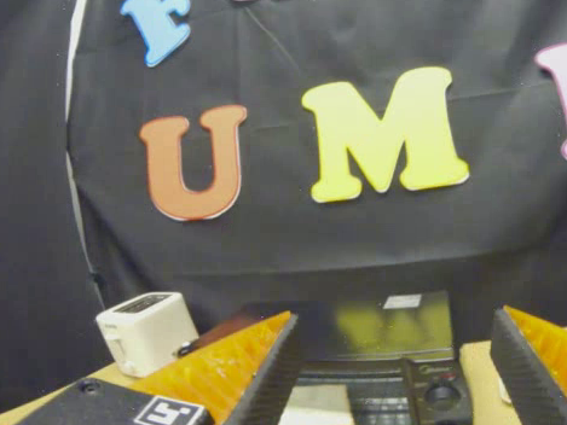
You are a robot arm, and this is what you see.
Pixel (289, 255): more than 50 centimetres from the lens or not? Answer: yes
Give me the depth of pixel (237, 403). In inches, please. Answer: 3.8 inches, roughly.
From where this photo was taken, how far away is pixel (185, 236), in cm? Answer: It's roughly 95.0 centimetres from the lens.
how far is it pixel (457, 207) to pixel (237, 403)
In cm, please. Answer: I'd say 76.0 centimetres.
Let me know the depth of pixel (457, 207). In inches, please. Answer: About 29.6 inches.
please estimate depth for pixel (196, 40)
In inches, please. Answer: Roughly 37.2 inches.
